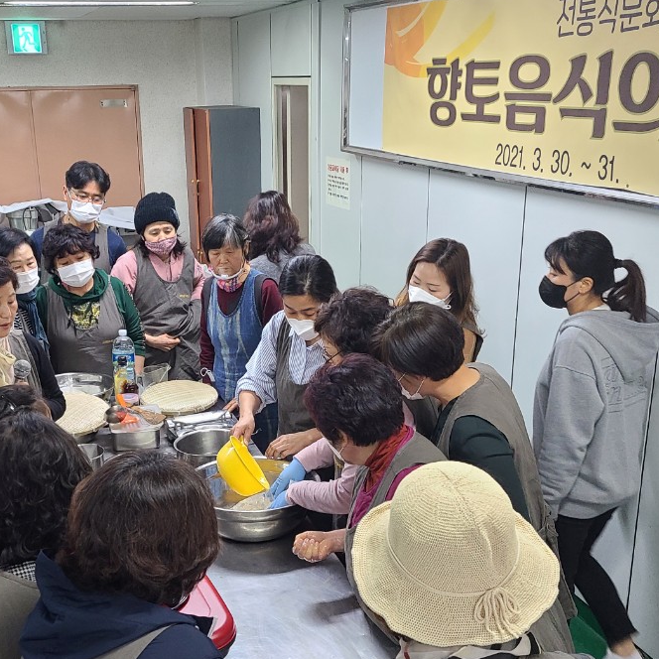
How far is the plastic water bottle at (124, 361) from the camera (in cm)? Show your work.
Opposite edges: (122, 328), (126, 403)
Physical size ≈ 30.1 cm
Size in the image = √((126 - 122)² + (403 - 328)²) = 75 px
Focal length ≈ 950 px
Distance = focal length × physical size / size in the image = 950 × 30.1 / 75 = 381.3 cm
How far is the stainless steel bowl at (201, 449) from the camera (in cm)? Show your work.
Opposite edges: (176, 453), (230, 434)
Physical size ≈ 18.7 cm
Size in the image = √((230 - 176)² + (453 - 434)²) = 57 px
Distance = focal length × physical size / size in the image = 950 × 18.7 / 57 = 311.7 cm
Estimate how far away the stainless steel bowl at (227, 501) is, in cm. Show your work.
Opposite edges: (197, 467), (304, 519)
Physical size ≈ 33.9 cm
Size in the image = √((304 - 197)² + (519 - 467)²) = 119 px
Distance = focal length × physical size / size in the image = 950 × 33.9 / 119 = 270.6 cm
